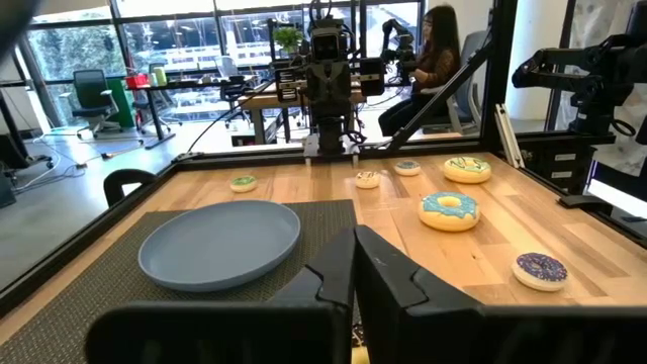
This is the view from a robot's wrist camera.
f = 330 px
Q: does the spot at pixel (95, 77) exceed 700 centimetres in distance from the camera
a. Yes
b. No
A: b
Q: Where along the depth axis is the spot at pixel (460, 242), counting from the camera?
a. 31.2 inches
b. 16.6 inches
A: b
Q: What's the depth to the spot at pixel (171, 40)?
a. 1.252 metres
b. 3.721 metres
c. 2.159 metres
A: b
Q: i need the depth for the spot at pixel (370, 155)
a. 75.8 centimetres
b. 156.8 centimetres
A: a
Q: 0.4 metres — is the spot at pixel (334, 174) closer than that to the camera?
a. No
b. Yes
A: a
